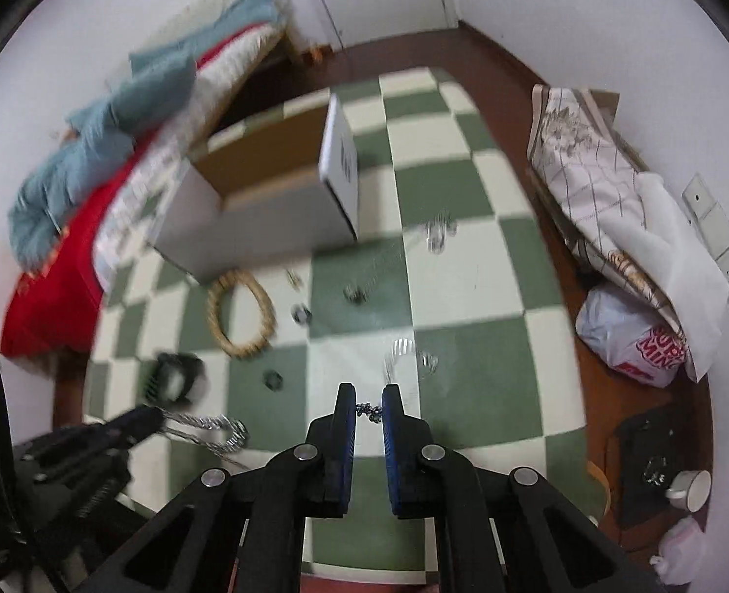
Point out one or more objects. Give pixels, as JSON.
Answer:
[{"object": "thin sparkling chain", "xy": [370, 409]}]

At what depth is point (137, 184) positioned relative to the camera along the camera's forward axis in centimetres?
48.9

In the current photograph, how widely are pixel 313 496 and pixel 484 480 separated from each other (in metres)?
0.043

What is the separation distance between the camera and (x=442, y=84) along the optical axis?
323 mm

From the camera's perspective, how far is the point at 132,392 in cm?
25.1

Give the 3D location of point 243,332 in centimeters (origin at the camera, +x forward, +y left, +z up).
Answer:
(23.6, 10.1, -2.9)

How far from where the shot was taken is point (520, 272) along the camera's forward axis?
0.626ft

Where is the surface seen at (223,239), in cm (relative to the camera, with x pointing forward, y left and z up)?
(22.7, 11.6, 4.8)

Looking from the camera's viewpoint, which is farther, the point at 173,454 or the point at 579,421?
the point at 173,454

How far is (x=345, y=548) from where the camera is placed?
14.3 centimetres

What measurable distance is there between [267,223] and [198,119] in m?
0.735

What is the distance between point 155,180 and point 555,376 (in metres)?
0.683

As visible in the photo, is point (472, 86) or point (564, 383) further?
point (472, 86)

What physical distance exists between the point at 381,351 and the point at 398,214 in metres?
0.114

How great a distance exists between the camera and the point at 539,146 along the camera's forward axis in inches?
20.67

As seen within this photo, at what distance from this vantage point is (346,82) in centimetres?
133.1

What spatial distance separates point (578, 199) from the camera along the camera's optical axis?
0.460 m

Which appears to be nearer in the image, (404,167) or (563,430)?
(563,430)
